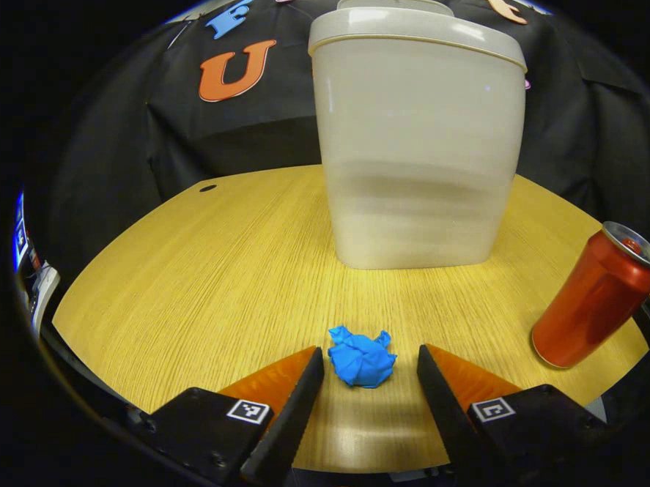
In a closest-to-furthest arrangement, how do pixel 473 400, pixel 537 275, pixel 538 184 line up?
1. pixel 473 400
2. pixel 537 275
3. pixel 538 184

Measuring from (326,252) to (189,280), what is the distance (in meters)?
0.175

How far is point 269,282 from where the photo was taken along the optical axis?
235mm

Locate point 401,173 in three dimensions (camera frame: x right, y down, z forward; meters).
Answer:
(0.057, -0.063, 0.167)

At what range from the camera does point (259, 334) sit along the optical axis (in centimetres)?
17.7

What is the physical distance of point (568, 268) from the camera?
0.159m

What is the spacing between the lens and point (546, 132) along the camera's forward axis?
41.1cm

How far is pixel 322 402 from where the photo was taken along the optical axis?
4.68 inches

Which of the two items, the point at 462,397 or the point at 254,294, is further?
the point at 254,294

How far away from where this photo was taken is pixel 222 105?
2.067ft

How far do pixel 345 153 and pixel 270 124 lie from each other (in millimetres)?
653

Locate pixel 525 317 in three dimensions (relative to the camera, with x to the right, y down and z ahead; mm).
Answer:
(164, 71, 133)

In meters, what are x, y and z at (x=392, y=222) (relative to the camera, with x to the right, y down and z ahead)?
(0.058, -0.021, 0.196)

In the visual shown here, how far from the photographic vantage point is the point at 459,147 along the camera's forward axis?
14.4cm

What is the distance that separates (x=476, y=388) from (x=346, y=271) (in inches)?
6.92

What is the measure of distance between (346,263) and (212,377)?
0.178 meters

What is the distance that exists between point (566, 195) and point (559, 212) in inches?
21.31

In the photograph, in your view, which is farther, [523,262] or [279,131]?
[279,131]

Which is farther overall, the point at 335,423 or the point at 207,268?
the point at 207,268

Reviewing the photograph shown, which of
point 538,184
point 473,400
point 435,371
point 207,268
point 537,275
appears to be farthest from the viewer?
point 538,184

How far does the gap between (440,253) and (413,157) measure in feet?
0.356

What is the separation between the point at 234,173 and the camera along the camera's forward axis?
2.562ft

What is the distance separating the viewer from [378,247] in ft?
0.701
